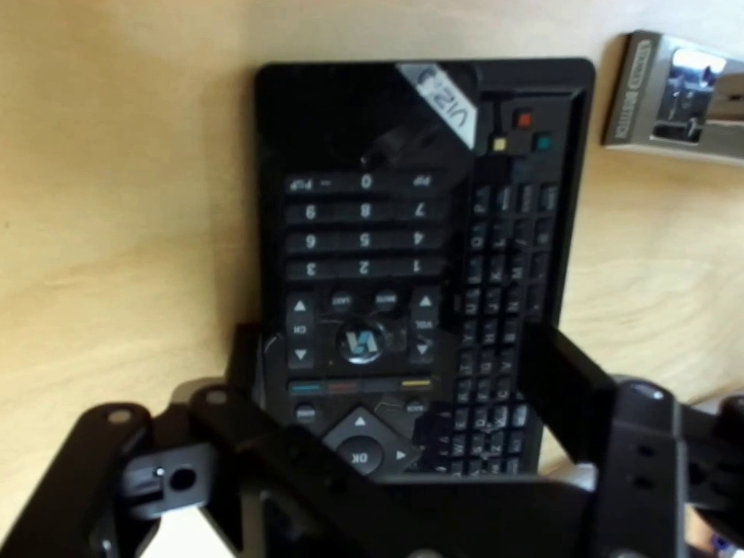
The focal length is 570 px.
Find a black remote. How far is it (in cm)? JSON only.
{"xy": [420, 152], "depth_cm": 14.0}
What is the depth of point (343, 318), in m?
0.150
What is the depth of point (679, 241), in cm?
23.9
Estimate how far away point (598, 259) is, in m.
0.220
